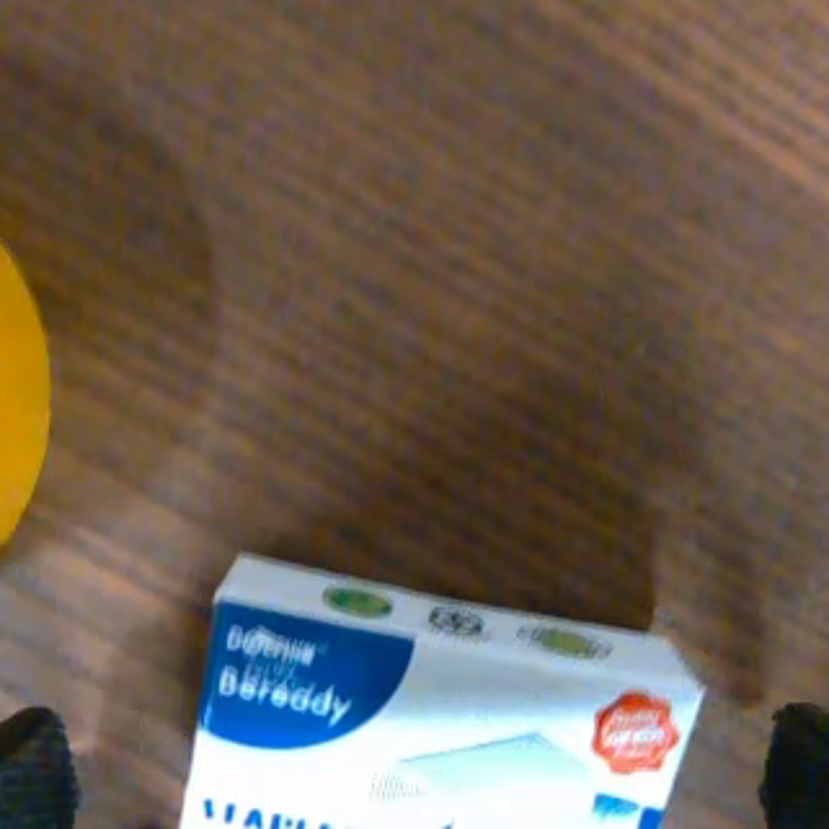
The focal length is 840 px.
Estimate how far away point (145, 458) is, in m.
0.099
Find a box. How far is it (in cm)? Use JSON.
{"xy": [442, 737], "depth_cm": 8.7}
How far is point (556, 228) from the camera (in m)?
0.096
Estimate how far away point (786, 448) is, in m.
0.102
